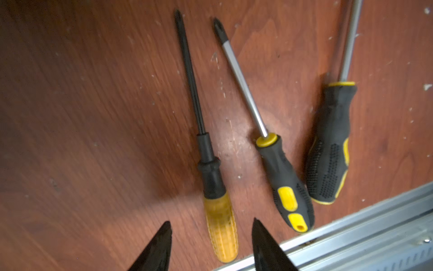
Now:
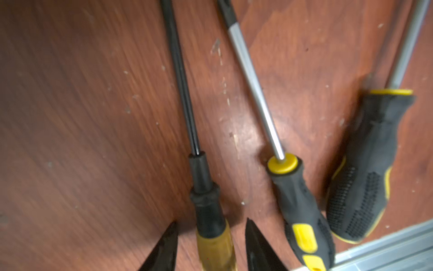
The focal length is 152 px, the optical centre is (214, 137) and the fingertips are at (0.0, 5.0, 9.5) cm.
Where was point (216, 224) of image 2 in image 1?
[218, 188]
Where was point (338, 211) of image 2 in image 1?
[313, 178]
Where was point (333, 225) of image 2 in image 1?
[311, 191]
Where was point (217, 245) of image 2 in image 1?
[220, 204]
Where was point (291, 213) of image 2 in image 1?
[275, 179]
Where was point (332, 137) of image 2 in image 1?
[305, 121]
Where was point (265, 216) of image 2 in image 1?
[258, 188]
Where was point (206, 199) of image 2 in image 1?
[210, 167]
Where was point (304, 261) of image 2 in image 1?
[289, 221]
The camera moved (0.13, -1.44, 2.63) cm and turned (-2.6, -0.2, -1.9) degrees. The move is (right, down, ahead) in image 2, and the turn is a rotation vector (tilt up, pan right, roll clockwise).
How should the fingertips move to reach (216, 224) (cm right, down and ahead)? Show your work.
Same point in image 1: (218, 188)
Lens distortion: small
Without the rotation = (218, 188) rotated by (2.6, 0.2, 1.9) degrees = (217, 181)
Parallax in y = 181 - 224 = -43 px
Pixels from centre = 181 - 137 = 44 px
Depth = (focal length × move down - pixels from centre × move ahead) / parallax = (152 × (-1.44) - 44 × 2.63) / (-43) = (-218.88 - 115.72) / (-43) = -334.6 / (-43) = 7.8 cm
Right of the camera ≈ 0.1 cm
Down from the camera ≈ 4.2 cm
From the fingertips = (right, down, depth) - fingertips = (0.1, 4.2, 7.8) - (0.0, 5.0, 9.5) = (0.1, -0.8, -1.7) cm
Would closing now pinch that exact spot? maybe
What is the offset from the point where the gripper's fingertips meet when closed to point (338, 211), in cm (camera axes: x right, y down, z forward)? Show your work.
Same point in image 1: (313, 178)
Lens distortion: small
Without the rotation = (313, 178) rotated by (2.6, 0.2, 1.9) degrees = (311, 174)
Parallax in y = 174 - 211 = -37 px
Pixels from centre = 174 - 137 = 37 px
Depth = (focal length × move down - pixels from centre × move ahead) / parallax = (152 × (-1.44) - 37 × 2.63) / (-37) = (-218.88 - 97.31) / (-37) = -316.19 / (-37) = 8.5 cm
Right of the camera ≈ 7.0 cm
Down from the camera ≈ 3.9 cm
From the fingertips = (right, down, depth) - fingertips = (7.0, 3.9, 8.5) - (0.0, 5.0, 9.5) = (7.0, -1.1, -1.0) cm
Would closing now pinch that exact spot? no
